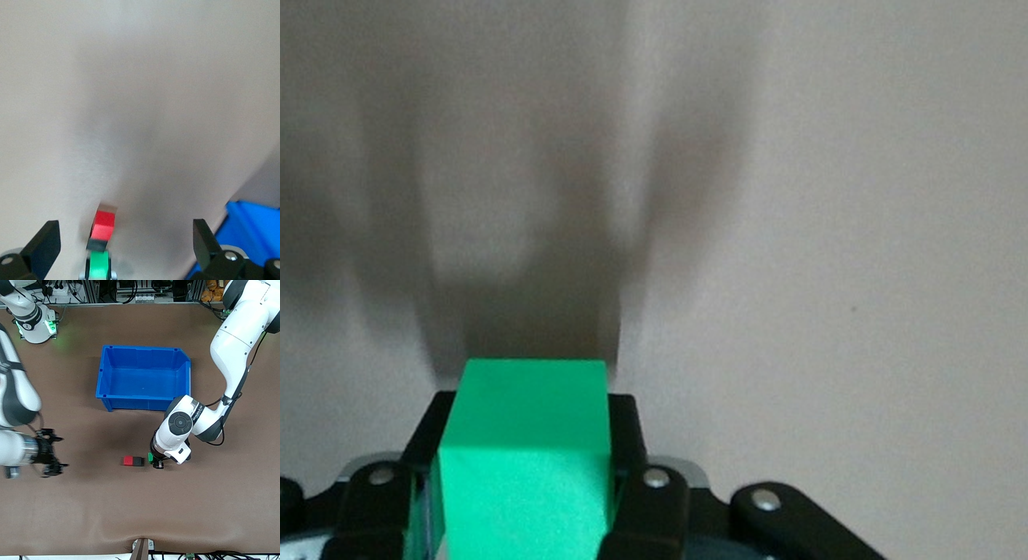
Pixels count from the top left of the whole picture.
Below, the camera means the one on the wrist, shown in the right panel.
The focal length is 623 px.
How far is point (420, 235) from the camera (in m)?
0.158
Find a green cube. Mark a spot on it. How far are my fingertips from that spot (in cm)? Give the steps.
Where the fingertips would meet: at (534, 456), depth ~ 16.4 cm
Green cube: at (527, 487), depth ~ 12.8 cm
Ahead = object depth - fingertip depth = 12.8 - 16.4 = -3.6 cm
Right of the fingertips ~ 0.1 cm
Down from the fingertips ~ -0.7 cm
Distance = sqrt(ahead**2 + right**2 + down**2) = sqrt((-3.6)**2 + 0.1**2 + (-0.7)**2) = 3.7 cm
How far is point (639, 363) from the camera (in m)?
0.175
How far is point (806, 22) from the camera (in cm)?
14.4
